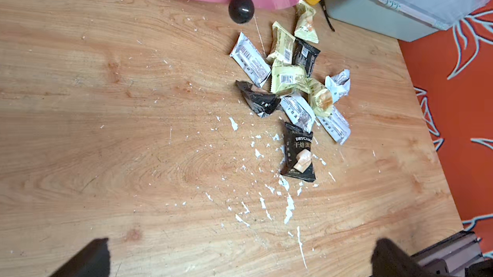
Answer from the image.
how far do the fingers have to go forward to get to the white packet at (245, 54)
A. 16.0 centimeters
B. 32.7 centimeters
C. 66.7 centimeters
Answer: B. 32.7 centimeters
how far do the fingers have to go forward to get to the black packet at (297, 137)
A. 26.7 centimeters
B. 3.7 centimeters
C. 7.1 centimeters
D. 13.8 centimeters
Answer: A. 26.7 centimeters
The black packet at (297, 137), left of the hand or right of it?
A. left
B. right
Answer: B. right
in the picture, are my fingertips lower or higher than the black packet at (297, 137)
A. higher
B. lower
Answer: B. lower
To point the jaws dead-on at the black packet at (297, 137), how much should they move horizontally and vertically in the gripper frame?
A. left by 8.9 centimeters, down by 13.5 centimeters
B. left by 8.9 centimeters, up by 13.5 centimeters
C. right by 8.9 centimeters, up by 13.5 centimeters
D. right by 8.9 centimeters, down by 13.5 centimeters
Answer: D. right by 8.9 centimeters, down by 13.5 centimeters
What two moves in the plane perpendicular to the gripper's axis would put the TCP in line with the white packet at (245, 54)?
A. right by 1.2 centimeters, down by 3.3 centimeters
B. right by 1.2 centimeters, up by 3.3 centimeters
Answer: A. right by 1.2 centimeters, down by 3.3 centimeters
